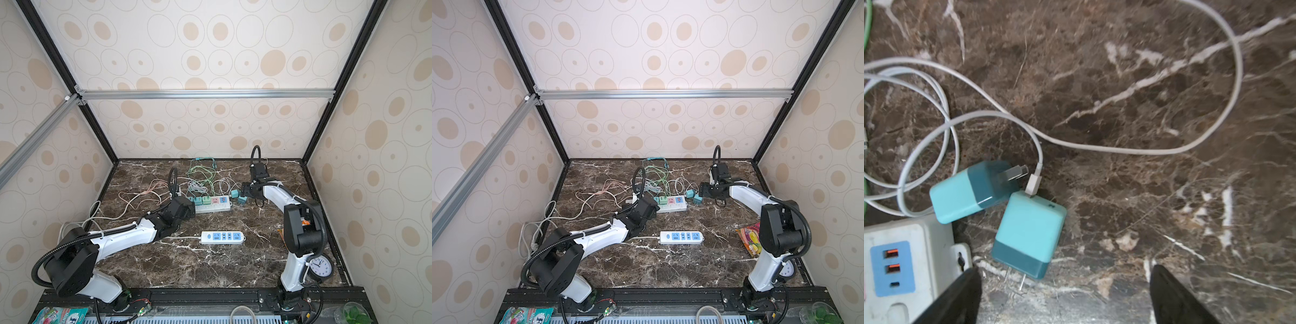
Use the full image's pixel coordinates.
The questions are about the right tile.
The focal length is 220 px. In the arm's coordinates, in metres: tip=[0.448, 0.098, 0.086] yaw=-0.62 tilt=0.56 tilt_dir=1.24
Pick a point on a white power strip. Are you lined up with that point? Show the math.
White power strip: pixel (928, 231)
Going straight down, the gripper lands at: (1080, 231)
Error right in the picture ≈ -0.105 m
Error up in the picture ≈ 0.004 m
Picture right, in the arm's axes = (cos(yaw), sin(yaw)) = (cos(-0.62), sin(-0.62)) = (0.814, -0.581)
Picture up, in the arm's axes = (-sin(yaw), cos(yaw)) = (0.581, 0.814)
Move = error right · picture right + error up · picture up = -0.105 · (0.814, -0.581) + 0.004 · (0.581, 0.814) = (-0.083, 0.064) m
Goal = tip + move = (0.448, 0.098) + (-0.083, 0.064) = (0.365, 0.162) m
Distance to move = √((-0.083)² + 0.064²) = 0.105 m
Lined up (within 0.02 m)? 0.105 ≥ 0.02, so no
